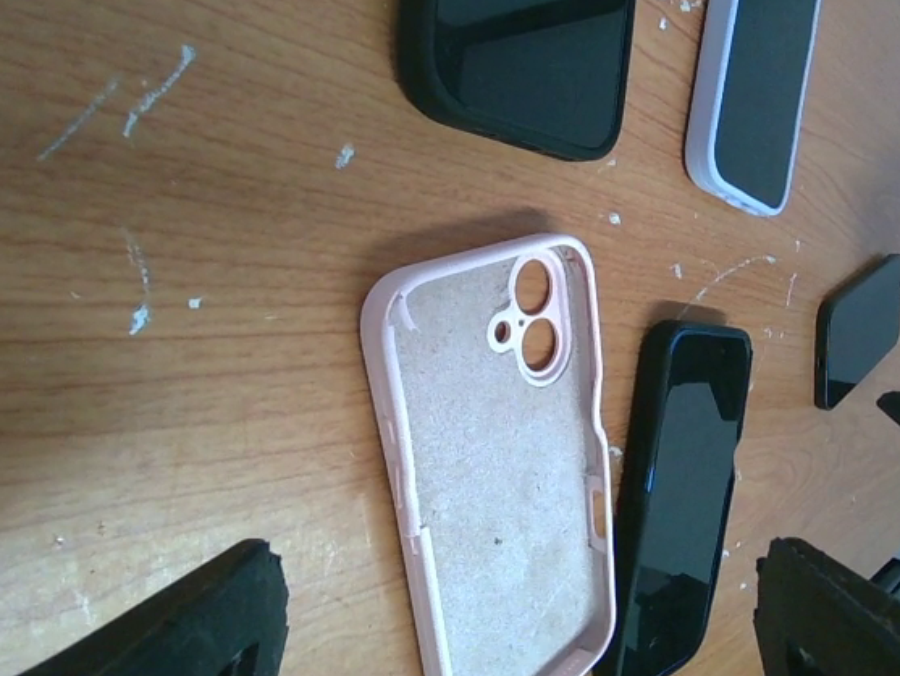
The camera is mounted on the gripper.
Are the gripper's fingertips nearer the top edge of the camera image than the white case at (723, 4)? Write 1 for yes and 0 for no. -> 0
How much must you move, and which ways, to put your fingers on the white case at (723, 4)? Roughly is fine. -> right by 3 in, up by 4 in, forward by 7 in
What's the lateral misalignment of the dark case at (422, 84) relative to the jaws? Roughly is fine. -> left by 1 in
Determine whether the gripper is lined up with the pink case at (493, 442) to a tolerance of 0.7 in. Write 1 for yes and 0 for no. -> 0
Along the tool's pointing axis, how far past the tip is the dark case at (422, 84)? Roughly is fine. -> approximately 3 in
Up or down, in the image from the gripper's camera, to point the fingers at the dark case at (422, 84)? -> up
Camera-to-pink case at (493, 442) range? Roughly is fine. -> approximately 7 in
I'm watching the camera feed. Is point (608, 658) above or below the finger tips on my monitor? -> below
